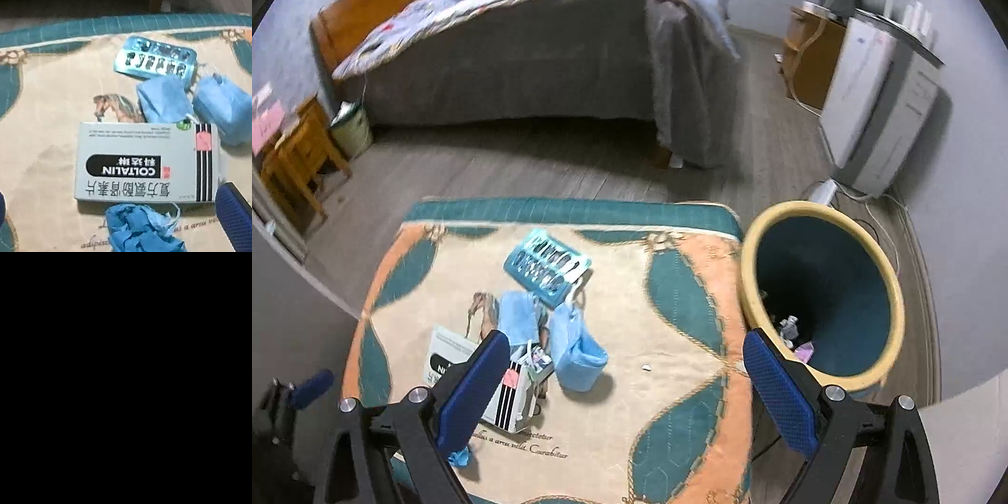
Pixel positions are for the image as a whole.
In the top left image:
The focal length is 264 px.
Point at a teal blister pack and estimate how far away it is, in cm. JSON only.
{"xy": [156, 60], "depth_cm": 32.5}
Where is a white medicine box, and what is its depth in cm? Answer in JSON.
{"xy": [145, 162], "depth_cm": 22.3}
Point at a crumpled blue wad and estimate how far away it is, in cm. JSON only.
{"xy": [145, 239], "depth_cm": 18.0}
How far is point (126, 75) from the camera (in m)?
0.325
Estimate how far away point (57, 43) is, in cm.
34.9
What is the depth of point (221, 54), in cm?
34.3
